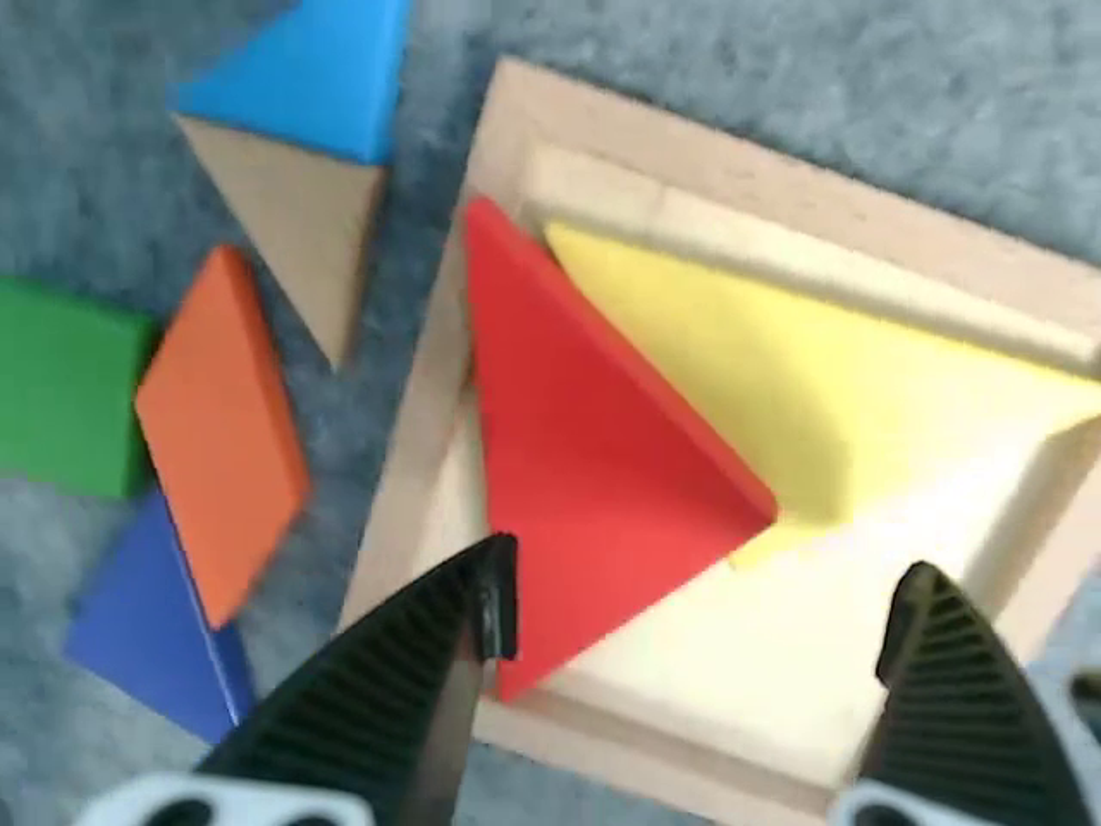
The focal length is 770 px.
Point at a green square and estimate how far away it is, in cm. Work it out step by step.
Location: (69, 389)
Edge pixels: (67, 493), (79, 298)
Size in the image = √((79 - 67)² + (493 - 298)²) = 195 px
Physical size ≈ 3.7 cm
Depth = focal length × physical size / size in the image = 770 × 3.7 / 195 = 14.6 cm
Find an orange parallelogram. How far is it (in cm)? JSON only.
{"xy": [224, 432], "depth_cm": 14.0}
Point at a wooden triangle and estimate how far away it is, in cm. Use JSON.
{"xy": [291, 217], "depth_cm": 12.7}
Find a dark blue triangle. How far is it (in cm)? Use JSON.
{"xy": [148, 630], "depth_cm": 15.5}
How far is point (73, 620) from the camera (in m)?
0.167
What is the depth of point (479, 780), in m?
0.170
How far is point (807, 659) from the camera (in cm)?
15.1
